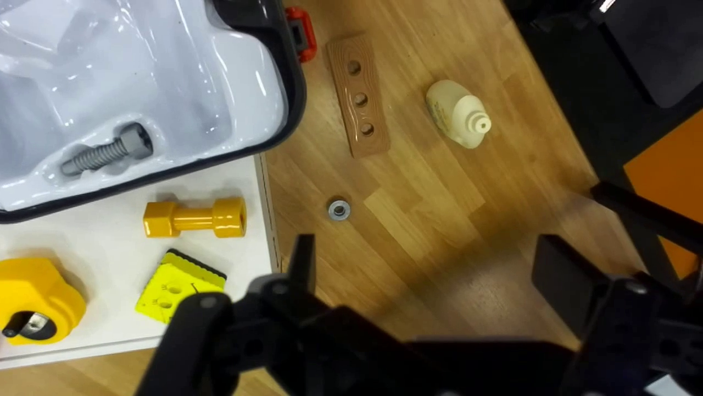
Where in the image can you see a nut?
[339,210]

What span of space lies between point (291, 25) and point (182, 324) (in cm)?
19.3

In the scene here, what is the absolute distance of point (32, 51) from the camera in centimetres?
22.4

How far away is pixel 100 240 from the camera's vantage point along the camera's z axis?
0.309 meters

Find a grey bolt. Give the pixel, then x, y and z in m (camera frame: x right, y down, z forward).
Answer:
(110, 149), at (-0.142, -0.029, 0.238)

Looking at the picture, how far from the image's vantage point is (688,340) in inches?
4.37

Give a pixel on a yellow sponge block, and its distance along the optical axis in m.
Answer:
(176, 286), 0.314 m

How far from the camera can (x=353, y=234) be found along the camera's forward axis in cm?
47.1

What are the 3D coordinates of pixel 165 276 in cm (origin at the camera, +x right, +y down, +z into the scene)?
(-14.4, 5.9, 31.1)

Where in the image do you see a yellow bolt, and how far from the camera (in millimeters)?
(195, 216), 290 millimeters

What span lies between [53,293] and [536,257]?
319 millimetres

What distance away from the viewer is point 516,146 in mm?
453

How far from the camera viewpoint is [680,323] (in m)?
0.112

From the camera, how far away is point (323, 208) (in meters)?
0.452

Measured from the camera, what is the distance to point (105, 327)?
0.341 m

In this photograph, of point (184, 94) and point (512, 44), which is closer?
point (184, 94)

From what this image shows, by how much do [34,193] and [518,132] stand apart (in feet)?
1.421

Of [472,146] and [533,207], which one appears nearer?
[472,146]

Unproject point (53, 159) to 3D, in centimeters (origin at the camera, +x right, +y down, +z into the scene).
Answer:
(-17.4, -2.3, 23.5)

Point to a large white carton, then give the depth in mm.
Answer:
(110, 220), 303 mm

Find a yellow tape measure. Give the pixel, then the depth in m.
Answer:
[41, 299], 0.282 m

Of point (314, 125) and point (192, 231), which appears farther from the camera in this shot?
point (314, 125)

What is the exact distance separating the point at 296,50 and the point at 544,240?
0.173m
